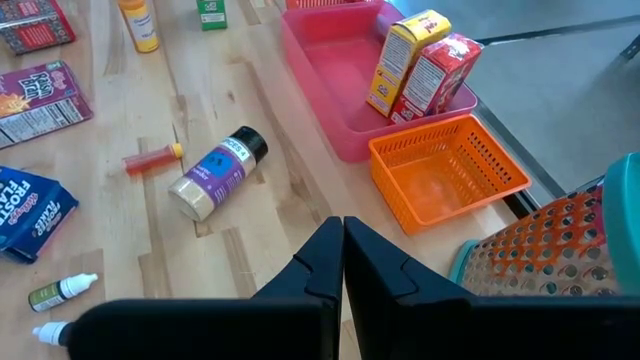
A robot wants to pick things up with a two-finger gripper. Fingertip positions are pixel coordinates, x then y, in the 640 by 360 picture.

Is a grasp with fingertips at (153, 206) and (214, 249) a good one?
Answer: No

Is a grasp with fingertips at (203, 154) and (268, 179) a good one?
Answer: Yes

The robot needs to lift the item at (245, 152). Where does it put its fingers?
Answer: [[184, 170], [254, 195]]

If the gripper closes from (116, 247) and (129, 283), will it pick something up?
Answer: No

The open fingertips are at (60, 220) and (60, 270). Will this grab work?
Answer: No

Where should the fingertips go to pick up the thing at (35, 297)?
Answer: [[66, 273], [73, 312]]

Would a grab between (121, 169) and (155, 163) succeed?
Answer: No

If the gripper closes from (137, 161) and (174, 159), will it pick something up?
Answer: No

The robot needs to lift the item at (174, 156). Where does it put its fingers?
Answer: [[152, 149], [159, 171]]

